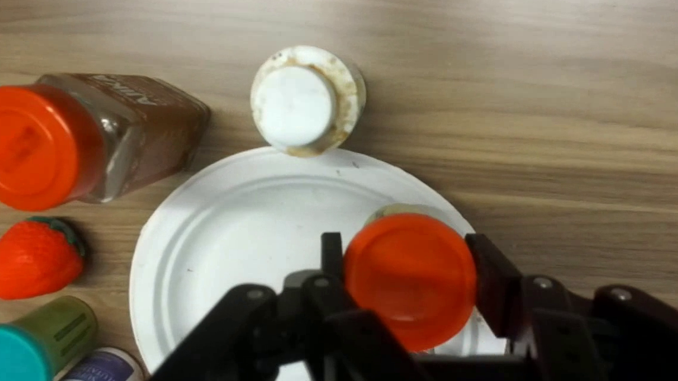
further back: the surface at (384, 290) or the surface at (190, 172): the surface at (190, 172)
camera range to the white plate @ (223, 239): 260 millimeters
farthest of the surface at (527, 21) and the surface at (56, 124): the surface at (527, 21)
the white plate @ (223, 239) → the surface at (56, 124) length: 130 millimeters
range to the surface at (239, 144): 248 millimeters
estimated 3D distance, the surface at (190, 172) to the surface at (527, 21): 197 millimeters
